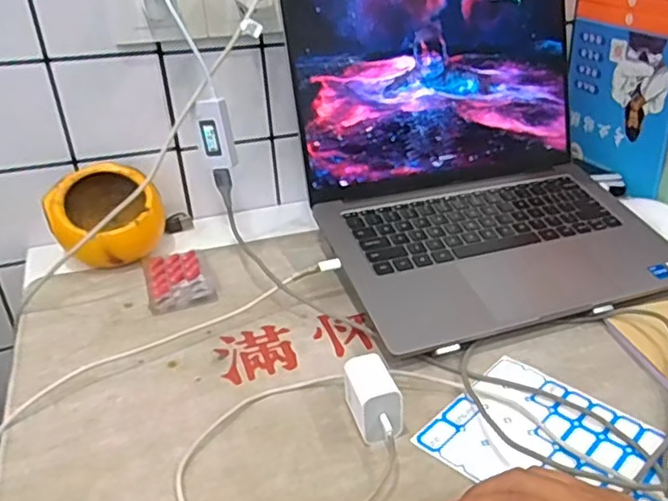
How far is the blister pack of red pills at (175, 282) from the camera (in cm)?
59.5
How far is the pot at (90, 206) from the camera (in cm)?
61.5
